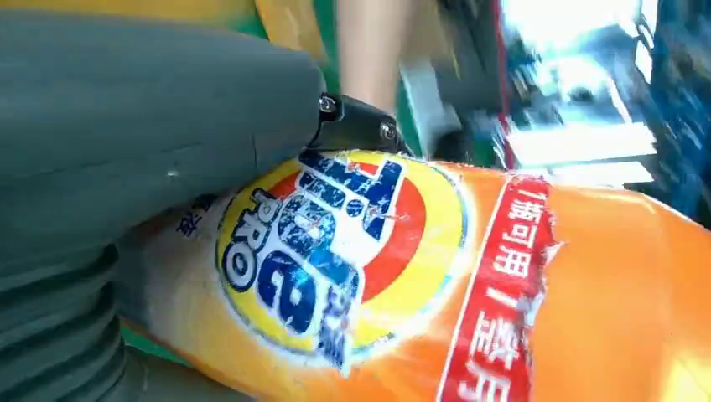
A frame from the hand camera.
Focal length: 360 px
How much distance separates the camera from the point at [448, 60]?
83.7cm
